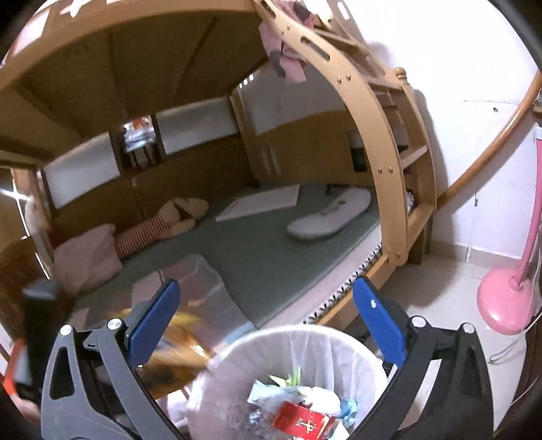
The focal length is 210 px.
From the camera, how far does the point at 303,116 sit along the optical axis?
122.6 cm

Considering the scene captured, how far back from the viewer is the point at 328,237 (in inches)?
27.57

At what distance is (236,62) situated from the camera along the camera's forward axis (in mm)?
1032

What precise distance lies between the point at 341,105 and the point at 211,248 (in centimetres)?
99.9

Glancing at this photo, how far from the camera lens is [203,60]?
2.765ft

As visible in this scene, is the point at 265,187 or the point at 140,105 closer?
the point at 140,105

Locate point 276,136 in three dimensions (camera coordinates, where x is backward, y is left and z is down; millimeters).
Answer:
(-1461, -60, -619)

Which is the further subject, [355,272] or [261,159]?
[261,159]

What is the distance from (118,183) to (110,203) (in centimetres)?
16.4

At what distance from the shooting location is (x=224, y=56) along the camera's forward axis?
877mm

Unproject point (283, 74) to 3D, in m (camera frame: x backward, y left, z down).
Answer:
(-0.575, -0.049, -0.486)

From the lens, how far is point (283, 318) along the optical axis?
43.4cm

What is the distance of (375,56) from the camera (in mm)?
602

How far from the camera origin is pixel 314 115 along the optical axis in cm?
110.7

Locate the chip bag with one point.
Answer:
[180,342]

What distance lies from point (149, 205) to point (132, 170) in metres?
0.355

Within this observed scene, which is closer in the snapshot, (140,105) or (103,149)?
(140,105)

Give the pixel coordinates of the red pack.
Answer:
(301, 420)

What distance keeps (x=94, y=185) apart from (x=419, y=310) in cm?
220.8
